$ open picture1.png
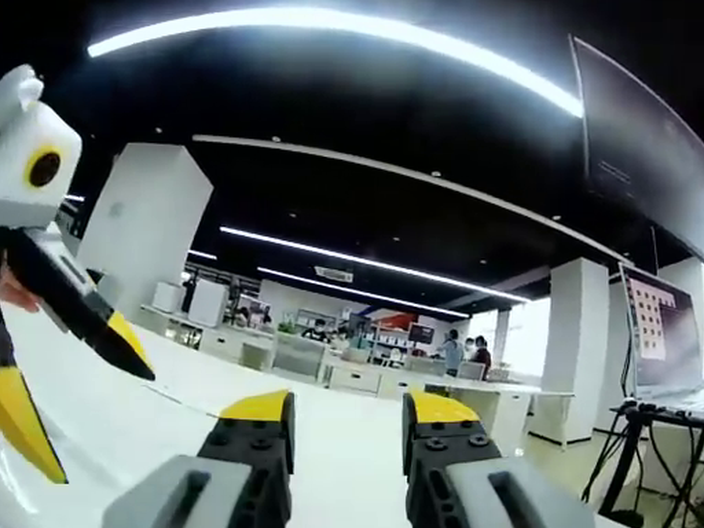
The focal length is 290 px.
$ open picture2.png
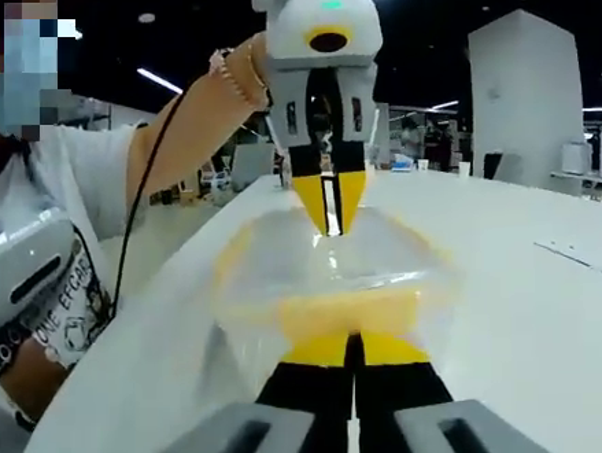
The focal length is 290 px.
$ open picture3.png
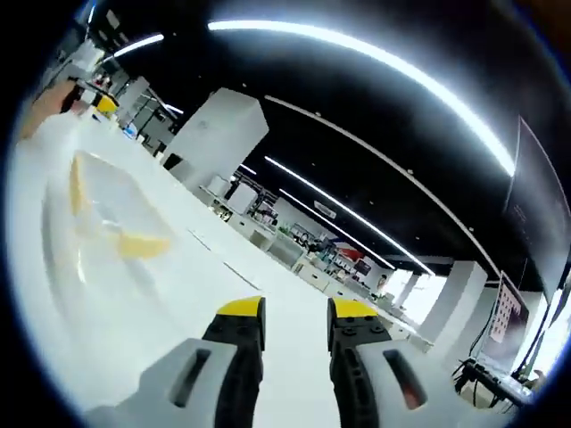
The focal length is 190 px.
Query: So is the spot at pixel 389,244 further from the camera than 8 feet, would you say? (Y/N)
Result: Y.
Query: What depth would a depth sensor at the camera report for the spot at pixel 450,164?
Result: 5.8 feet or so.
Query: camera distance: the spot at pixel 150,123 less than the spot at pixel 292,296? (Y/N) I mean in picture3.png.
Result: N.
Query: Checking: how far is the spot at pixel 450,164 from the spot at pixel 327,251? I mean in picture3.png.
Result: About 11.1 feet, straight-line.
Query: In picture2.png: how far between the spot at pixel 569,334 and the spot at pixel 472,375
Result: Close to 0.3 feet.
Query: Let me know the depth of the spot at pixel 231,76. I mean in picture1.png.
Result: Somewhere near 6.4 feet.
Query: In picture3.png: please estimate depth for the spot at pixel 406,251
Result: Close to 14.4 feet.
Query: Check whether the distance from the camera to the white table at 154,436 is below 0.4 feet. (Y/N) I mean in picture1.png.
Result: N.
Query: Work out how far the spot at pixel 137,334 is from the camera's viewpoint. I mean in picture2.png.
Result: Somewhere near 0.7 feet.
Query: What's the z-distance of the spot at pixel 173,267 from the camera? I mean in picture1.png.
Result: The depth is 10.3 feet.
